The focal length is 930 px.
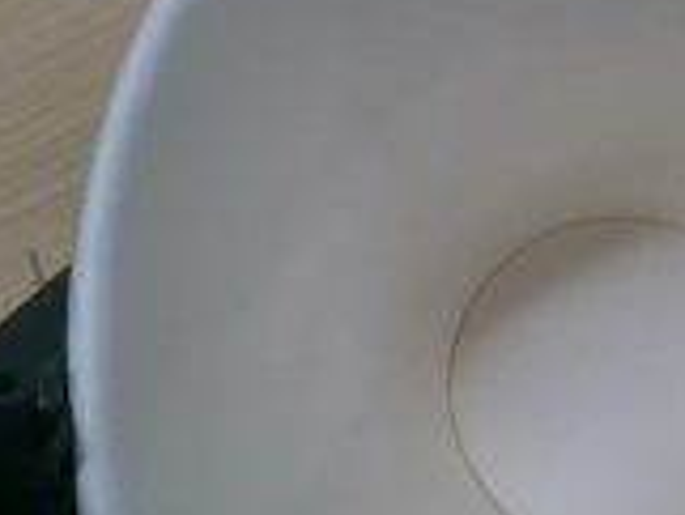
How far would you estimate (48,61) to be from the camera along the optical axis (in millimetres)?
199

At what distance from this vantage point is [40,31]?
0.661ft

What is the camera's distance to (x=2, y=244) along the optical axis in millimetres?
190

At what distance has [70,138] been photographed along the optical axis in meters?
0.194

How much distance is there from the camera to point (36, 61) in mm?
200
